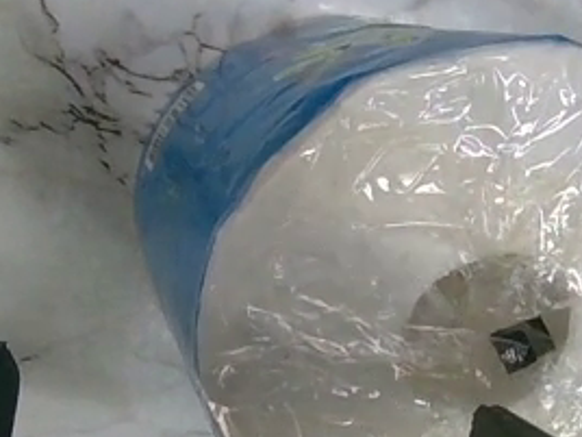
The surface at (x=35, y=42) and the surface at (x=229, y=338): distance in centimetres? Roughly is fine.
Around 11 centimetres
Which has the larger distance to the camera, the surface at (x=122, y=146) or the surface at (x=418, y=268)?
The surface at (x=122, y=146)
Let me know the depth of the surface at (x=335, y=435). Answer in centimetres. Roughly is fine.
Around 16 centimetres
